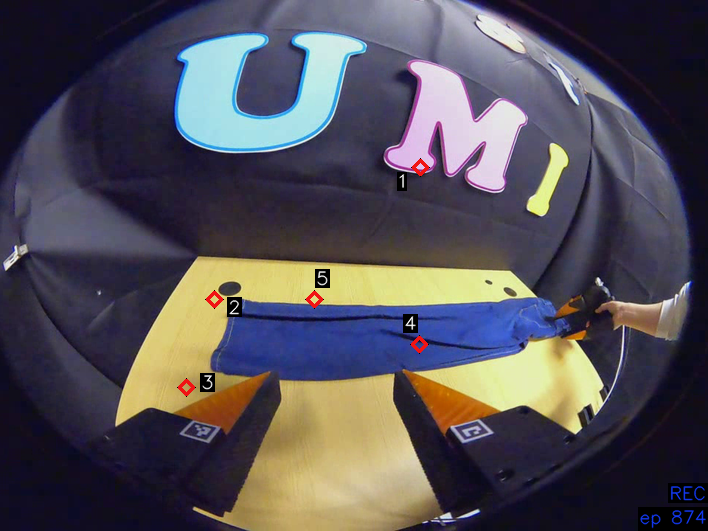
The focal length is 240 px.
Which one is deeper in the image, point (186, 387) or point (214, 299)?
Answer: Point (214, 299).
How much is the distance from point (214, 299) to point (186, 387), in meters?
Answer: 0.230 m.
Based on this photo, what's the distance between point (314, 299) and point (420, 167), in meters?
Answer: 0.398 m.
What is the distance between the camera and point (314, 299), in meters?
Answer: 0.491 m.
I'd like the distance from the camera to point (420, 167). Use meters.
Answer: 0.459 m.
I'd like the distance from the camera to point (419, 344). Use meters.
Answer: 0.422 m.
